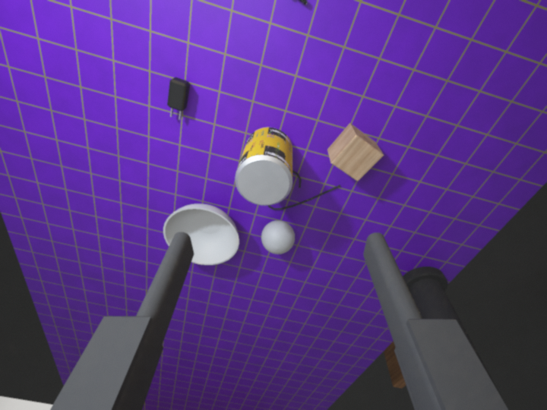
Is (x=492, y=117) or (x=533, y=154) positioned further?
(x=533, y=154)

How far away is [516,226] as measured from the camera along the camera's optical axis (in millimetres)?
1618

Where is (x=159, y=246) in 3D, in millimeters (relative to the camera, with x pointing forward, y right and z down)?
(584, -236, 86)

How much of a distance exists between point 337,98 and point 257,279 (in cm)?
40.9

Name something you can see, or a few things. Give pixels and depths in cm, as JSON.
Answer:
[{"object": "bowl", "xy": [204, 232], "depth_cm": 55.1}, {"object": "charger", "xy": [178, 95], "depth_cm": 38.9}, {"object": "cube", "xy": [354, 152], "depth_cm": 39.0}, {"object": "ball", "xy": [278, 237], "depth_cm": 48.1}, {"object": "can", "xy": [266, 167], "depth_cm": 34.5}]

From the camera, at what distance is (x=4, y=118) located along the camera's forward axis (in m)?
0.44

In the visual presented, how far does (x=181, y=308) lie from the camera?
702mm

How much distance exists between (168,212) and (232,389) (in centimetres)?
73.7

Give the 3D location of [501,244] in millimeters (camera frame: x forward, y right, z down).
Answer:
(1699, 1382, 241)

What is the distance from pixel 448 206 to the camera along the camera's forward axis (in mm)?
490

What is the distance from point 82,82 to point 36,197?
266 millimetres

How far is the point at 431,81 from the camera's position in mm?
380

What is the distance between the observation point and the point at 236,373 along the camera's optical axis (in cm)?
88.0

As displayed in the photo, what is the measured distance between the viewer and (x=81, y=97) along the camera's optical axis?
1.373 feet

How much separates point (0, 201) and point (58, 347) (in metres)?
0.55

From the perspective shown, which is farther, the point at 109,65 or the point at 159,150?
the point at 159,150

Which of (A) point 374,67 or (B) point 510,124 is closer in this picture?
(A) point 374,67

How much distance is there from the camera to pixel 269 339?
29.85 inches
